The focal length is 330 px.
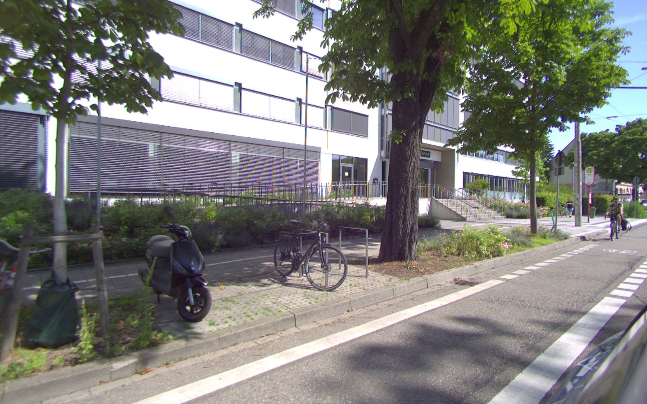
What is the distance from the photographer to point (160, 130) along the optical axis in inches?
596

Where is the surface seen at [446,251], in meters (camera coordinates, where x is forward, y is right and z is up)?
(8.48, 3.23, -1.32)

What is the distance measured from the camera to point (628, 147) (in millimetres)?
31036

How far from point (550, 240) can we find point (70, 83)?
13798 mm

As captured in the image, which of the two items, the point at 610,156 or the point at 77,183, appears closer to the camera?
the point at 77,183

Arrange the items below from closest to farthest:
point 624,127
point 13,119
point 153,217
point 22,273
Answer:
point 22,273 < point 153,217 < point 13,119 < point 624,127

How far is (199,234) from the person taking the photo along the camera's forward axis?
27.7 ft

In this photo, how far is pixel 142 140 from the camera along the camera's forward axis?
14748 millimetres

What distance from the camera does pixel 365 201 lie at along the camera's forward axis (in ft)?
48.6

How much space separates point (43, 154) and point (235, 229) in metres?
8.44

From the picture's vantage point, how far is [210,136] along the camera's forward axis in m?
16.7

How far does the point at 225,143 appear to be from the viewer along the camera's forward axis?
17.2m

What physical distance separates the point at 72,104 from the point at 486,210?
24.8 m

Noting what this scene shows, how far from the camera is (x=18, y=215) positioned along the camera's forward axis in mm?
7009

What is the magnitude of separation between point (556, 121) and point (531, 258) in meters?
5.16

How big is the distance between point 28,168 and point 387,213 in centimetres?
1191

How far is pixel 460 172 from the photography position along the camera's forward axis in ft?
109

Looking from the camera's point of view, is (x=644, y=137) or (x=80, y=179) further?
(x=644, y=137)

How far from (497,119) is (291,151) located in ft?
35.9

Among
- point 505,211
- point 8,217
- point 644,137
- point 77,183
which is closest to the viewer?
point 8,217

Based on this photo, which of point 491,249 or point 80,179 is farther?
point 80,179

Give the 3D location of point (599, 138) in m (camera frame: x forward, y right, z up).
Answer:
(35.07, 29.40, 6.06)

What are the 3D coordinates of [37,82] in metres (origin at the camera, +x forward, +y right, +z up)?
(3.10, -2.61, 1.03)
